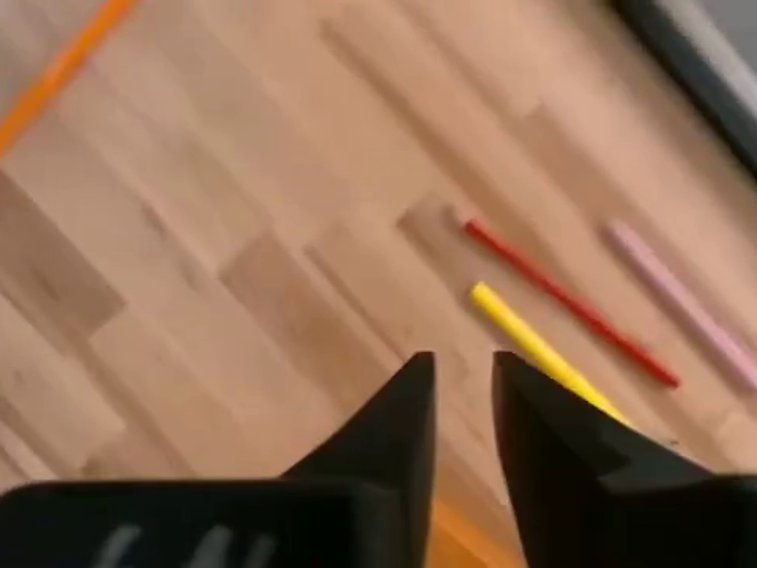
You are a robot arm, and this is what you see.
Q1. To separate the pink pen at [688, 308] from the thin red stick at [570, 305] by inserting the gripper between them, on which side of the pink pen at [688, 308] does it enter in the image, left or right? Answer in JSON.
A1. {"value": "left"}

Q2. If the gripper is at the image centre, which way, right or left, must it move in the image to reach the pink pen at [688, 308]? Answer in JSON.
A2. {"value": "right"}

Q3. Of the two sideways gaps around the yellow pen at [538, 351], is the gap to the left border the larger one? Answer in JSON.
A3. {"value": "yes"}

